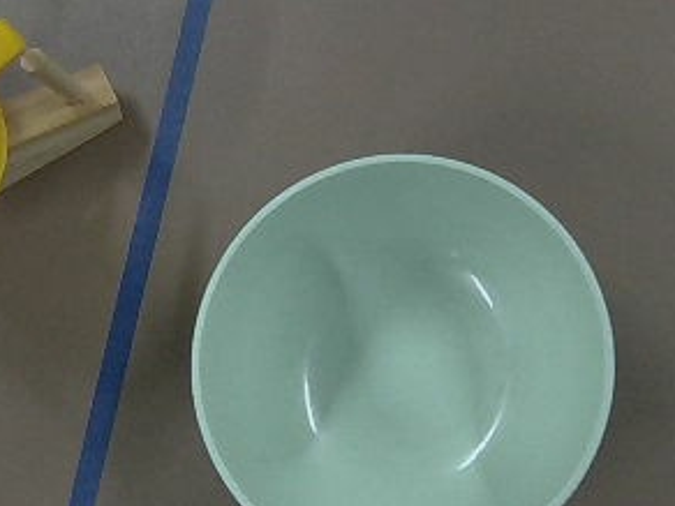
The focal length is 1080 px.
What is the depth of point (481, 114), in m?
0.409
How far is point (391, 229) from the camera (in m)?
0.378
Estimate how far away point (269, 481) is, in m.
0.352
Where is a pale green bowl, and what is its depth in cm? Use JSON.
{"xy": [408, 347], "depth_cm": 38.8}
